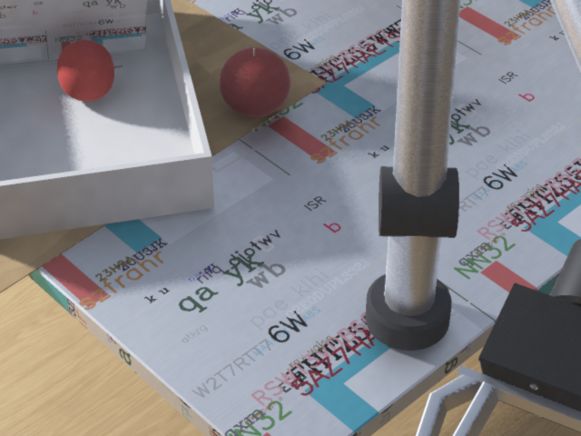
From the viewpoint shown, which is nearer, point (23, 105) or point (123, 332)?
point (123, 332)

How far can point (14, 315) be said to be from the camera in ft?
7.327

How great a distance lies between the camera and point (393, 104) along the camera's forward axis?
1.613 m

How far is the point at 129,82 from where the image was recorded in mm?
1635

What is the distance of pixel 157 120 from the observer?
5.194 feet

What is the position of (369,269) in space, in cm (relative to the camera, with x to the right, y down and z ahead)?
(8.2, 5.4, 141.4)

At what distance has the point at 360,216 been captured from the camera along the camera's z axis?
1.472m

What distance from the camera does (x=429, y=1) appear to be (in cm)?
111.5

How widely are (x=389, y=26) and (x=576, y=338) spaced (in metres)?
0.987

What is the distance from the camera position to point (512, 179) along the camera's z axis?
1.516 metres

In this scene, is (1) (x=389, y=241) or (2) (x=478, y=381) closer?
(2) (x=478, y=381)

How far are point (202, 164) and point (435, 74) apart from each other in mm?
361

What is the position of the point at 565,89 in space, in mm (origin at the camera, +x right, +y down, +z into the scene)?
(332, -155, 1633)

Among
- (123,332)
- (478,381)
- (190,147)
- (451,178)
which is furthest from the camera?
(190,147)

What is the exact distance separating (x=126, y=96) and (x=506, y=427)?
0.835 m

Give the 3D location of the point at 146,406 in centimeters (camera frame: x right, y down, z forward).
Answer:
(-22.3, 29.2, 209.7)

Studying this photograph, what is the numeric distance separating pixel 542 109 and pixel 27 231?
2.029ft

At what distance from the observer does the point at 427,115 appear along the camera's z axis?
1.173 m

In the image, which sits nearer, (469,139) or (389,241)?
(389,241)

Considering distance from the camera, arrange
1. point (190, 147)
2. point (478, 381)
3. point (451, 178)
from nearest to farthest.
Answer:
1. point (478, 381)
2. point (451, 178)
3. point (190, 147)

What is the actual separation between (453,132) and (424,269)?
339mm

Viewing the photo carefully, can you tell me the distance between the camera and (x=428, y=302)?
1.317 m

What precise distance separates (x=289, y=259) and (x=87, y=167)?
0.875ft
